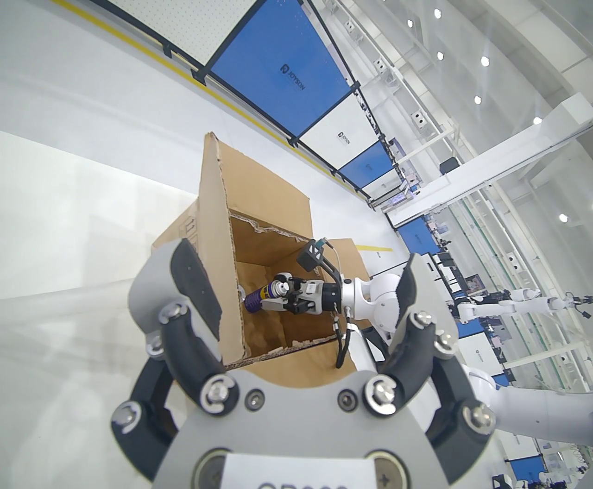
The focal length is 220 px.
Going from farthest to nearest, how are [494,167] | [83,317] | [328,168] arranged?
1. [494,167]
2. [328,168]
3. [83,317]

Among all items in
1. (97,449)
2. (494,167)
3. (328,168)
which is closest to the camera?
(97,449)

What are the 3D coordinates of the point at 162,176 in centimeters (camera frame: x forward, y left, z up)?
(120.8, 77.7, 38.2)

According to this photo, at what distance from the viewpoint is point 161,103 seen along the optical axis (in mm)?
1452

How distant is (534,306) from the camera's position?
4.909 ft

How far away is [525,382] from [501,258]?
4103 mm

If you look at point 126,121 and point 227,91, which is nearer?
point 126,121

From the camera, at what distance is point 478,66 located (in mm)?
5699

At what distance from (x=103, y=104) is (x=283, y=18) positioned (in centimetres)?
161.0

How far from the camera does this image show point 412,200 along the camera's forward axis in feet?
21.74

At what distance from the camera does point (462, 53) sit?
5865 mm

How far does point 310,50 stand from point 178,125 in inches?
60.45

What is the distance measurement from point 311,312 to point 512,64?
886.4 centimetres

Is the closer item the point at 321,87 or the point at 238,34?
the point at 238,34

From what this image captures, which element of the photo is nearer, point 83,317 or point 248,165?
point 83,317

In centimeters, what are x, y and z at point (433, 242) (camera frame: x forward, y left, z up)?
(667.0, -401.9, 7.4)

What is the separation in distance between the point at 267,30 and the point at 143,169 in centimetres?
168.2

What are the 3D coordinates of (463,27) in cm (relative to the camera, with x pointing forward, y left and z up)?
(552.6, -455.8, 614.7)

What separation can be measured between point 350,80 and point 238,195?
2.93 metres

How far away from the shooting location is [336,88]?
8.516ft

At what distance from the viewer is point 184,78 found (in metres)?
1.78

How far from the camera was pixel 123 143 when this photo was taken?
1101mm

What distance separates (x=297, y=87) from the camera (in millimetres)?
2411
